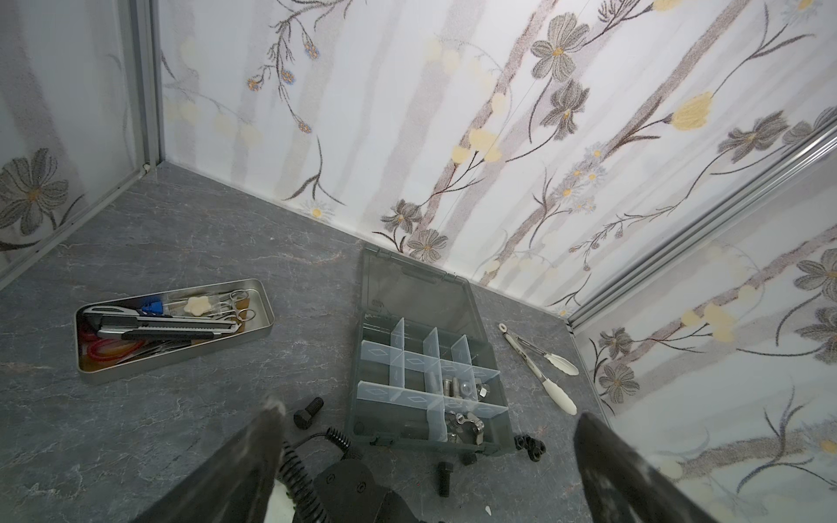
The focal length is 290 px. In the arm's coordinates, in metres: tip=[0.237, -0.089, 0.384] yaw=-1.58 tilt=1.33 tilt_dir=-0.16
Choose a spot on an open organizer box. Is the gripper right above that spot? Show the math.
Open organizer box: pixel (407, 441)
Going straight down, the gripper lands: below the picture
Gap right in the picture ≈ 0.165 m
Gap up in the picture ≈ 0.108 m
Picture right, in the arm's axes = (cos(yaw), sin(yaw)) = (cos(-1.58), sin(-1.58)) = (-0.009, -1.000)
Picture up, in the arm's axes = (-sin(yaw), cos(yaw)) = (1.000, -0.009)
Move = gap right × picture right + gap up × picture up = 0.165 × (-0.009, -1.000) + 0.108 × (1.000, -0.009) = (0.107, -0.166) m
Goal = tip + move = (0.237, -0.089) + (0.107, -0.166) = (0.344, -0.255) m
Distance to move = √(0.107² + (-0.166)²) = 0.197 m
Lined up (within 0.02 m)? 0.197 ≥ 0.02, so no
